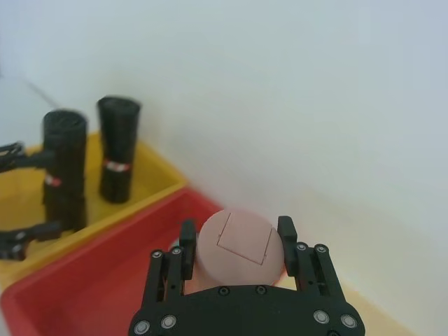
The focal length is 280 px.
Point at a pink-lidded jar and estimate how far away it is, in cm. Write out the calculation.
Position in the image: (239, 245)
Edges: (196, 253), (281, 243)
Apparent span = sqrt((281 - 196)^2 + (253 - 243)^2) = 86 px
Real span: about 4.4 cm
Depth = focal length * real span / apparent span = 280 * 4.4 / 86 = 14.3 cm
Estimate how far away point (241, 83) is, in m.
0.319
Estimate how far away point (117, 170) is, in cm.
37.3
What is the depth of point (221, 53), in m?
0.318
